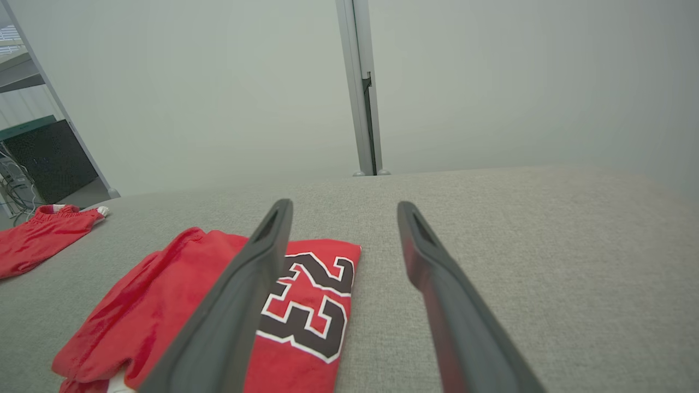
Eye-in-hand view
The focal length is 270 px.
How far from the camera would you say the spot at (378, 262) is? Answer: 0.26 metres
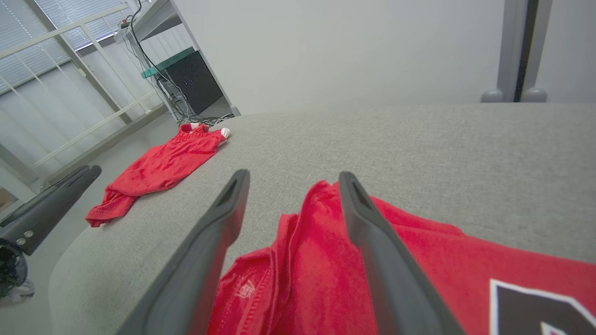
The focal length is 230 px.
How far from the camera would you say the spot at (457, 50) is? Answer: 0.46 metres
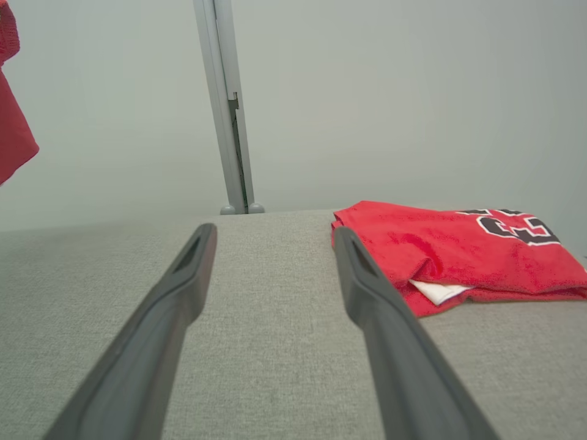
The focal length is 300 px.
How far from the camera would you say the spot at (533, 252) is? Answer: 0.27 metres
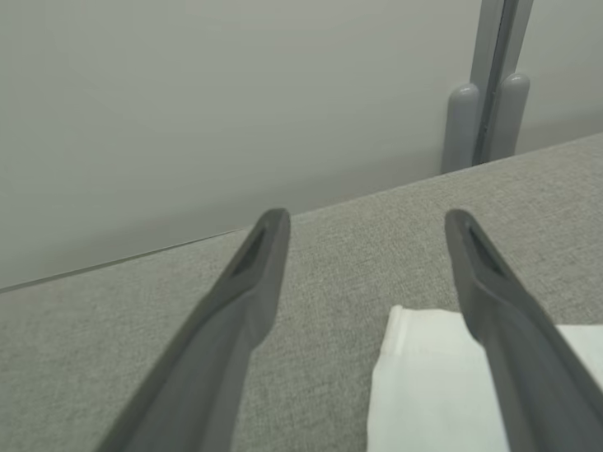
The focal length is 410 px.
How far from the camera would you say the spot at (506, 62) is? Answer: 0.42 metres
